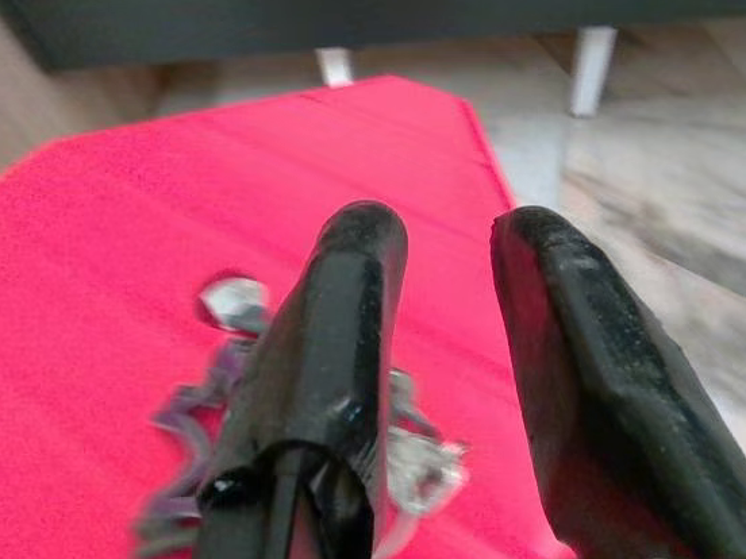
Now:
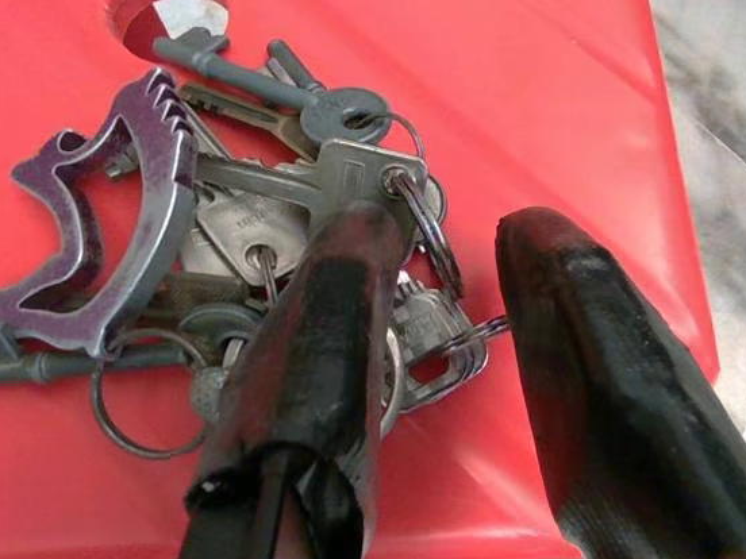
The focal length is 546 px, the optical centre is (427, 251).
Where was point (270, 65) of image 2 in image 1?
hidden
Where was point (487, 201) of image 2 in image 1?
[439, 352]
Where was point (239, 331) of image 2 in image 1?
hidden
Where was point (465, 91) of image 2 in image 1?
[413, 287]
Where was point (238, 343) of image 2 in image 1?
hidden
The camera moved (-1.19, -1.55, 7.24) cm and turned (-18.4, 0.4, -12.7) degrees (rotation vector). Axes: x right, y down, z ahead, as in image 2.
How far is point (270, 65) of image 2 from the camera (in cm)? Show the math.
In image 1: hidden, so can't triangulate
Depth by eye ~ 13.3 cm
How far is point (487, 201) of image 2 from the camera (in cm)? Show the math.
In image 1: (439, 352)
Lens distortion: small
With the camera's turn undone = (439, 352) rotated by (18.4, -0.4, 12.7) degrees = (432, 176)
Parallax in x = 432 - 487 = -55 px
Pixels from centre = 432 - 427 = 5 px
Depth = (focal length * move right - pixels from centre * move ahead) / parallax = (546 * (-1.19) - 5 * 7.24) / (-55) = (-649.74 - 36.2) / (-55) = -685.94 / (-55) = 12.5 cm
